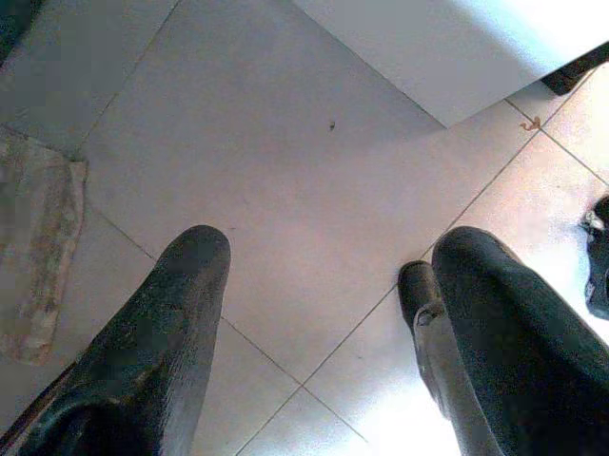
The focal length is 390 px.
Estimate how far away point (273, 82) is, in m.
0.616
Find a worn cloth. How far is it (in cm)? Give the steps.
Pixel: (39, 247)
Endpoints: (43, 144), (43, 359)
Apparent size = 359 − 144 = 215 px
Real size ≈ 39.6 cm
Distance from the camera = focal length × real size ÷ apparent size = 390 × 39.6 ÷ 215 = 71.8 cm
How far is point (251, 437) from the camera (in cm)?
68.1
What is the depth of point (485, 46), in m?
0.313
